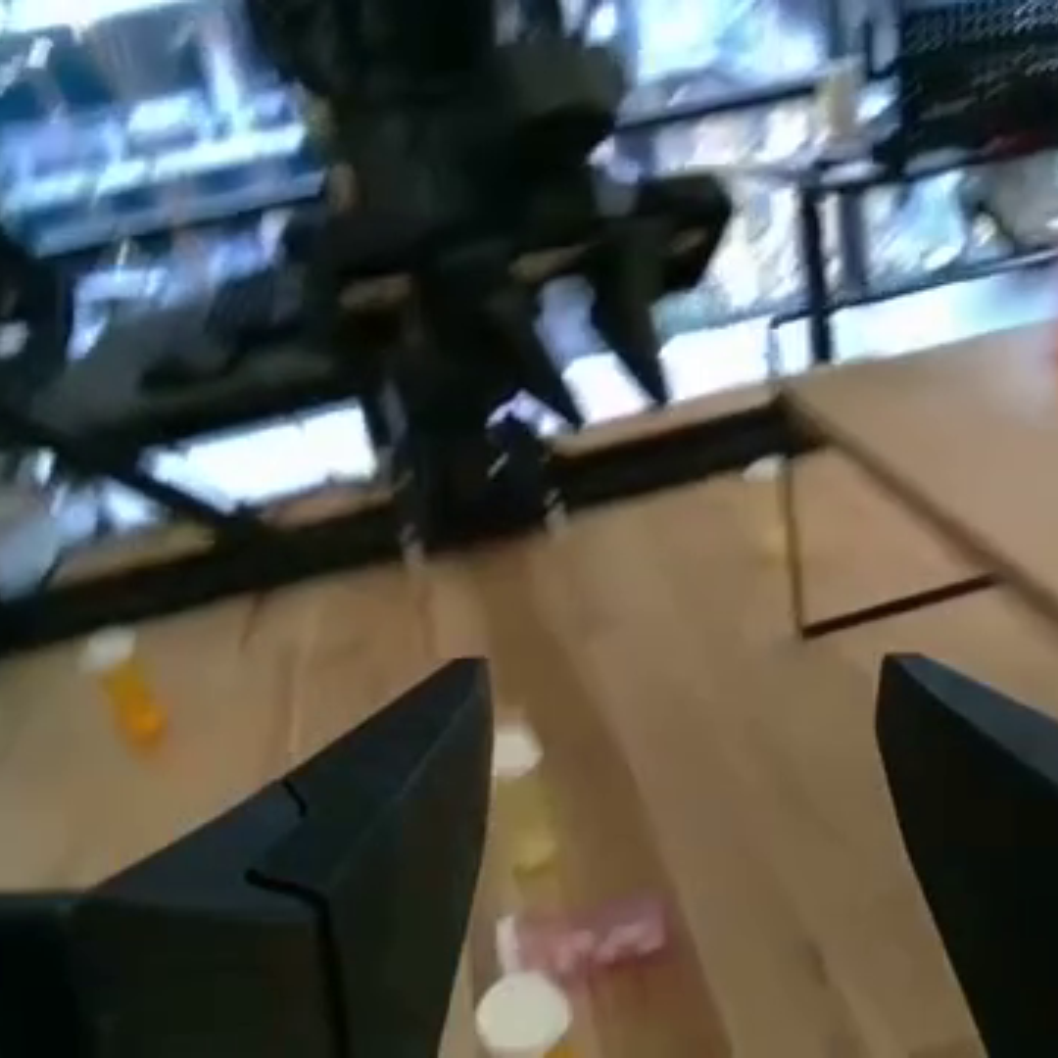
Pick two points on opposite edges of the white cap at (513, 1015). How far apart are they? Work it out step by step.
Real span ≈ 2.7 cm
Endpoints: (477, 1015), (568, 1015)
Span in pixels = 568 − 477 = 91 px
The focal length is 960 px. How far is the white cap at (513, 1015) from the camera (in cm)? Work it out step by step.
Depth = focal length × real span / span in pixels = 960 × 2.7 / 91 = 28.5 cm
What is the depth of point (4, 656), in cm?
67.2
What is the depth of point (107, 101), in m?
3.310
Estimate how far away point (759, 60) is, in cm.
342.7
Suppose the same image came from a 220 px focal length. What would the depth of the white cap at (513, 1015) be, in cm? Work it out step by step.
Depth = focal length × real span / span in pixels = 220 × 2.7 / 91 = 6.5 cm
